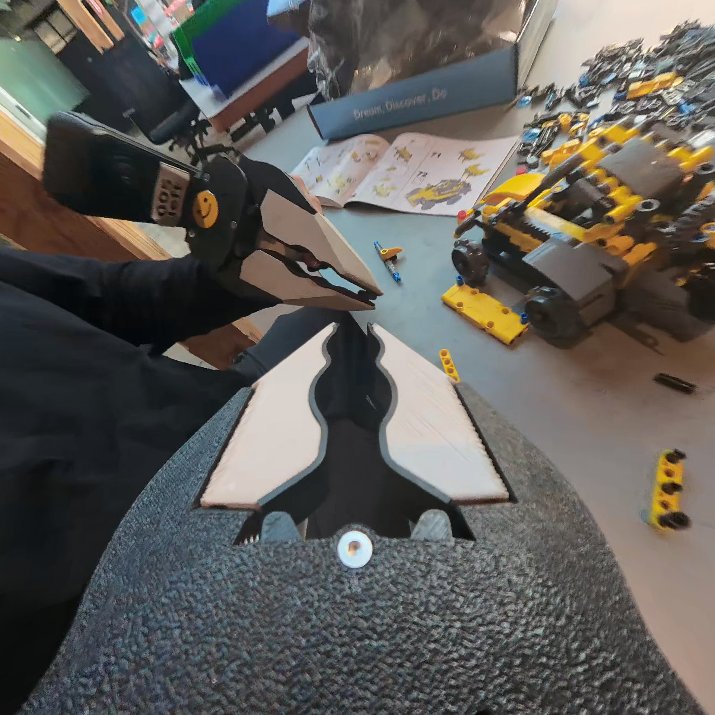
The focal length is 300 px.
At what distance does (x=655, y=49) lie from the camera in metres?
0.306

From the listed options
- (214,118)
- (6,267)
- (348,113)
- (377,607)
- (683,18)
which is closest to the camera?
(377,607)

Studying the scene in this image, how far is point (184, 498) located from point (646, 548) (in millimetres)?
207

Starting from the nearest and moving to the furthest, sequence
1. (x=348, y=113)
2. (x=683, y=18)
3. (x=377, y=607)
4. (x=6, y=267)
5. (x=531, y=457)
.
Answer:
(x=377, y=607), (x=531, y=457), (x=6, y=267), (x=683, y=18), (x=348, y=113)

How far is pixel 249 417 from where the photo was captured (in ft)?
0.275

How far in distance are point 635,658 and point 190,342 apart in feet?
3.863

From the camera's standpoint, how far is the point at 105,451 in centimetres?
23.1

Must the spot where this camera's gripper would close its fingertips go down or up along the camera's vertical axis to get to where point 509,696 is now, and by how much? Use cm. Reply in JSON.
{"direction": "down", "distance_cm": 5.6}

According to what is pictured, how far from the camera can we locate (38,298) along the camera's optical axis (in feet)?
0.945

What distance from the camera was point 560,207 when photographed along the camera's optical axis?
0.206m

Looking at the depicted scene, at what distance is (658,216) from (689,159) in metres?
0.027

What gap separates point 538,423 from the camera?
19.2cm

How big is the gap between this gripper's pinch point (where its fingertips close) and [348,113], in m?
0.494

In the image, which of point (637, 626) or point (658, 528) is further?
point (658, 528)

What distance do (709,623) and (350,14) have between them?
0.685 metres

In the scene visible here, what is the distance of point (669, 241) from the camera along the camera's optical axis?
0.507ft

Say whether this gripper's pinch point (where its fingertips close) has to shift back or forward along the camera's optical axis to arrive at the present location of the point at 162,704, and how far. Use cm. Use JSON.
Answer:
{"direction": "back", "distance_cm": 11.6}

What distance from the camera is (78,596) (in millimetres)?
182

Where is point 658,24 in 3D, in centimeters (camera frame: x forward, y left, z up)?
(34.1, -34.2, 37.9)

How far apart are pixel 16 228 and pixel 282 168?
2.119 feet

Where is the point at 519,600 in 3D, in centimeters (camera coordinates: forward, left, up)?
(4.6, -2.5, -3.7)

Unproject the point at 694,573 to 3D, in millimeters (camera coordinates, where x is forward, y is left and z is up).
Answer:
(137, -154, -99)

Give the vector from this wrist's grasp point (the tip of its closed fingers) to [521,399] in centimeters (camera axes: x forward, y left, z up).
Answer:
(5.1, -11.2, -4.2)

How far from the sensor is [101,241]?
0.763 m

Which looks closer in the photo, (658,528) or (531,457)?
(531,457)

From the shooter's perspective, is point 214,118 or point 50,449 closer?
point 50,449

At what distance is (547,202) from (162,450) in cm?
35.2
